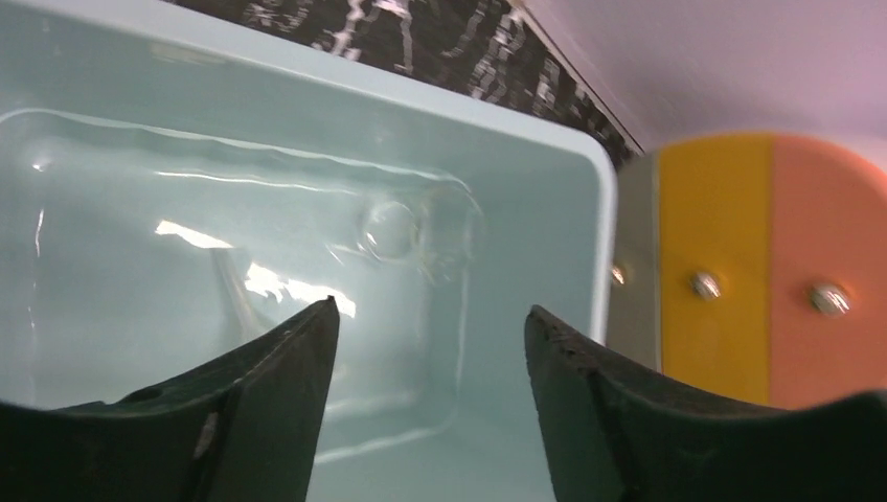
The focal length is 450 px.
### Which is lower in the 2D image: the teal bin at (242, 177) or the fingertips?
the fingertips

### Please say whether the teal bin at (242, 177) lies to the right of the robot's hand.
no

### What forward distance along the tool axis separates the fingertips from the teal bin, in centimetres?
about 12.5 cm

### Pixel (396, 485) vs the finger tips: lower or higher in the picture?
lower

